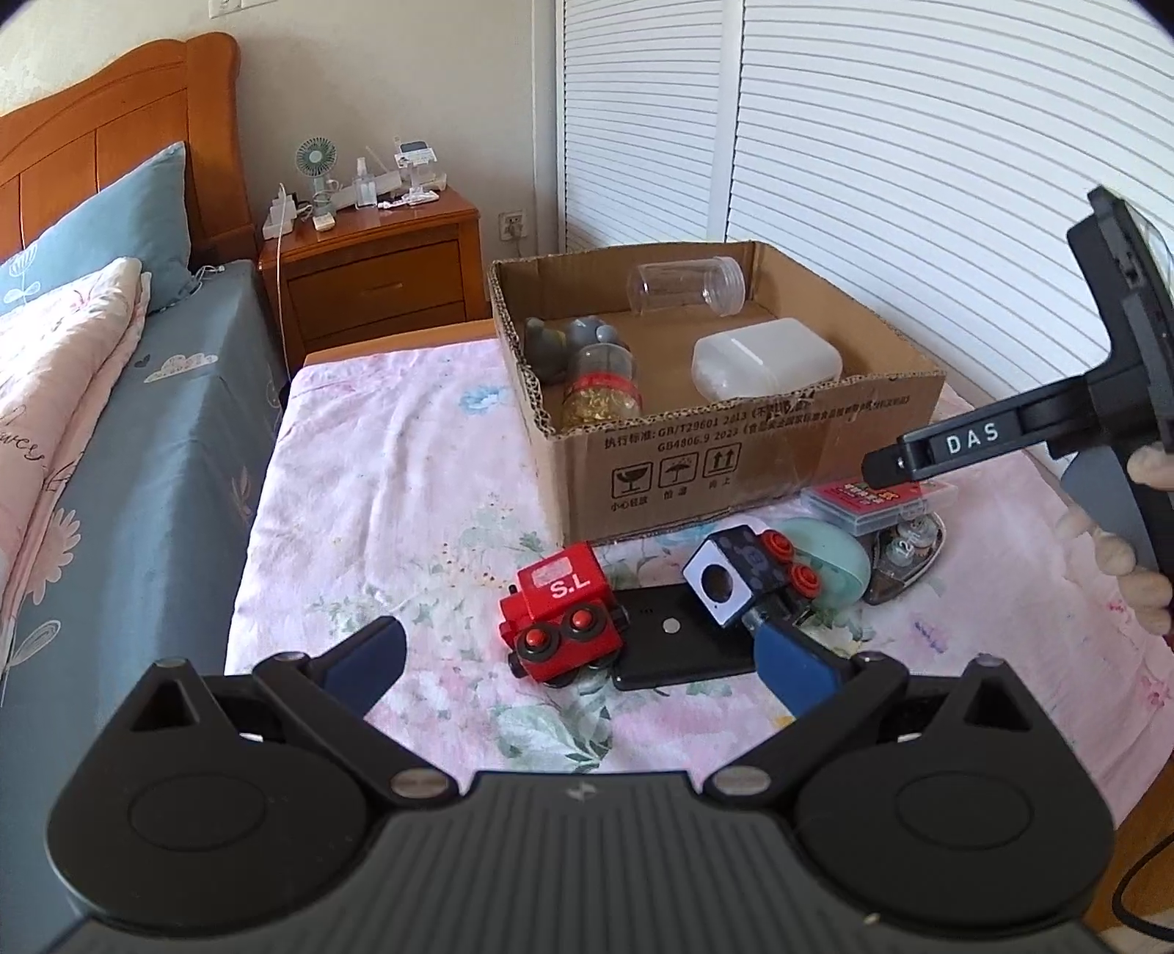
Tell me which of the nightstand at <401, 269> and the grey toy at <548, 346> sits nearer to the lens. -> The grey toy
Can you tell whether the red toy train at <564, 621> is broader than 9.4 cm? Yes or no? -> No
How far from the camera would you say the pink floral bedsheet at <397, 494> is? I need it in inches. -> 12.5 in
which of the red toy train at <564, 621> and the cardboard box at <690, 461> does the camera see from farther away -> The cardboard box
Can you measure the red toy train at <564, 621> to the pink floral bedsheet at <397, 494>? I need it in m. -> 0.151 m
